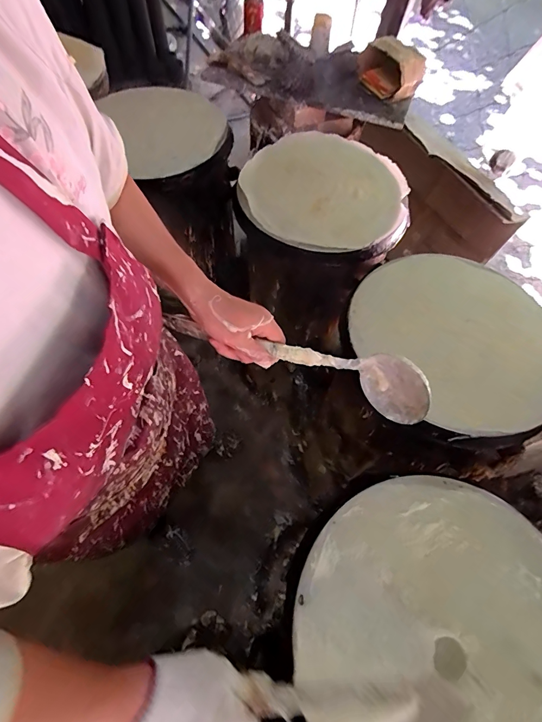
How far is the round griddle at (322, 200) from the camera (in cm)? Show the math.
Edges: (236, 192), (409, 192)
True size ≈ 40.8 cm
Apparent size = 409 - 236 = 173 px
Focal length ≈ 370 px
Distance = focal length · true size / apparent size = 370 · 40.8 / 173 = 87.3 cm
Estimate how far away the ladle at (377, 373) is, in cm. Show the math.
Edges: (165, 315), (421, 421)
True size ≈ 33.8 cm
Apparent size = √((421 - 165)² + (421 - 315)²) = 277 px
Distance = focal length · true size / apparent size = 370 · 33.8 / 277 = 45.1 cm
